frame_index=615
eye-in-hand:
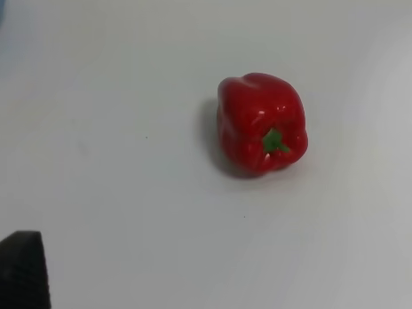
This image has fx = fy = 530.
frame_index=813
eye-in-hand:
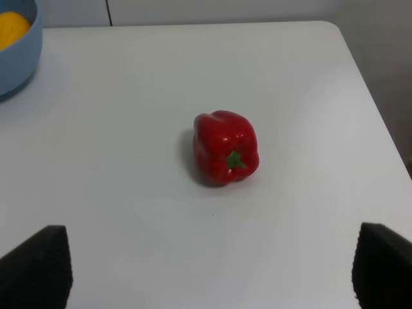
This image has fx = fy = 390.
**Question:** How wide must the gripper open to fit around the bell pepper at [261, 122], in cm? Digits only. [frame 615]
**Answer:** 7.4

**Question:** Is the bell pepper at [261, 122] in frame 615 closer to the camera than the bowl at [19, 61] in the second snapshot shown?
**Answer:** yes

